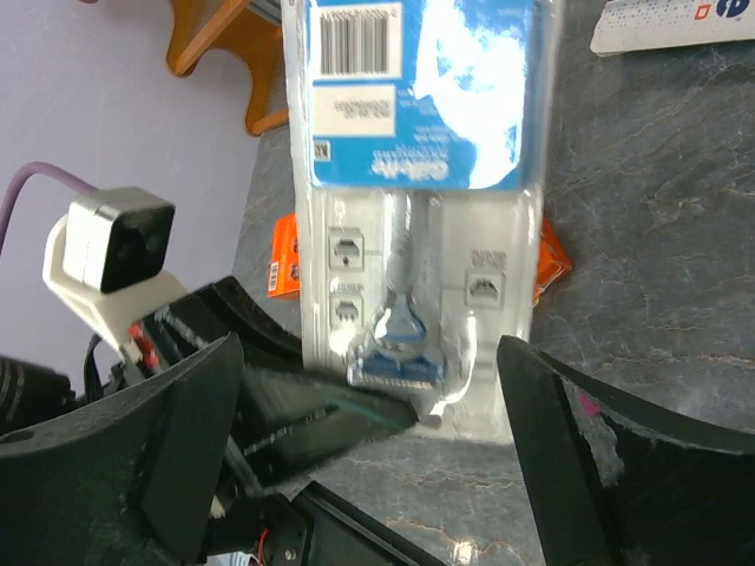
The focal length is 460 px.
1. In the camera's view, should the gripper head right or left to get from the blister pack at (420, 97) to the orange Gillette pack at (284, 262)?
[1] right [2] left
[2]
2. Suppose wrapping paper unrolled sideways across the frame reached the blister pack at (420, 97) first and the orange Gillette pack at (284, 262) second. Which edge, right or left, did it start at?
[1] left [2] right
[2]
3. Would a depth camera at this viewpoint give the orange Gillette pack at (284, 262) a lesser depth reading than the blister pack at (420, 97)?
[1] no [2] yes
[1]
